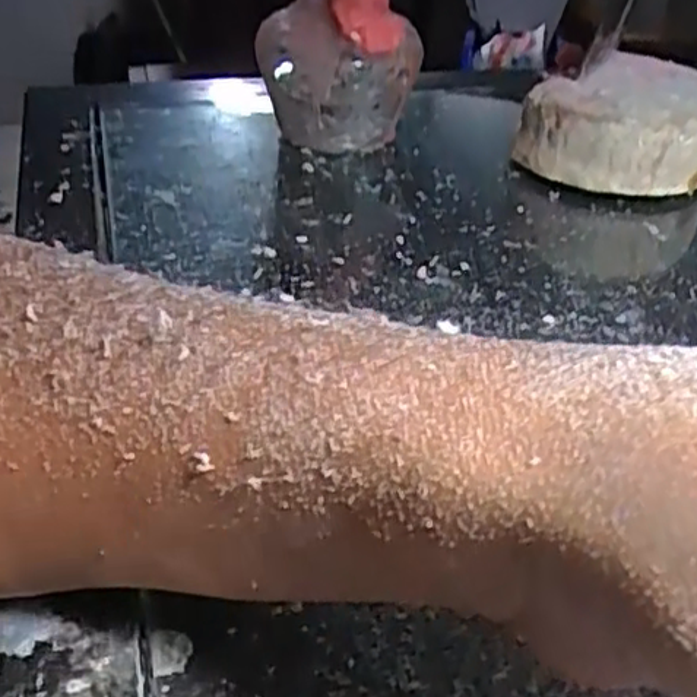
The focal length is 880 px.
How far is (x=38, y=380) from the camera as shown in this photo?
171 millimetres

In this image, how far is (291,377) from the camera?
0.150 meters

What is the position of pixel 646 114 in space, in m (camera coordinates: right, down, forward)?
(0.121, -0.095, 0.355)

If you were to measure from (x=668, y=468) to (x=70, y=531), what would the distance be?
0.113m

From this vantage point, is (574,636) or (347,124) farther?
(347,124)

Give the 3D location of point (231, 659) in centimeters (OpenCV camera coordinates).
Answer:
(-2.6, 7.0, 19.8)

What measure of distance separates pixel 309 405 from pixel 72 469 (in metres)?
0.052

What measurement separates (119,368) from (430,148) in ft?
0.890

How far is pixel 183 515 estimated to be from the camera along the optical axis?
6.32 inches

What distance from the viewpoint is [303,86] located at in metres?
0.383

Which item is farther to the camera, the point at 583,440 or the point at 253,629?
the point at 253,629

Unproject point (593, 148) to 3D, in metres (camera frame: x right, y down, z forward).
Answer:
(0.102, -0.083, 0.365)

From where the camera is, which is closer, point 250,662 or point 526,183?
point 250,662

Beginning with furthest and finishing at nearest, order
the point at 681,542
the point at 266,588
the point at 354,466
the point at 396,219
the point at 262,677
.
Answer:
the point at 396,219
the point at 262,677
the point at 266,588
the point at 354,466
the point at 681,542

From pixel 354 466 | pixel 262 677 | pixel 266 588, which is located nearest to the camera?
pixel 354 466

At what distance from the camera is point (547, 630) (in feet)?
0.477

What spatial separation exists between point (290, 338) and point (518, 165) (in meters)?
0.273

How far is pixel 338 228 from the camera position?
0.357 metres

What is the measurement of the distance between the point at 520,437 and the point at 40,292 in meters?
0.110

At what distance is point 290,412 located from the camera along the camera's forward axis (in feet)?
0.482

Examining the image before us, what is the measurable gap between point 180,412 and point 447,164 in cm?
26.7

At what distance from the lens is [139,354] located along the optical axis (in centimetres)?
16.4

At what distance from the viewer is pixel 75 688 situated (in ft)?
0.633
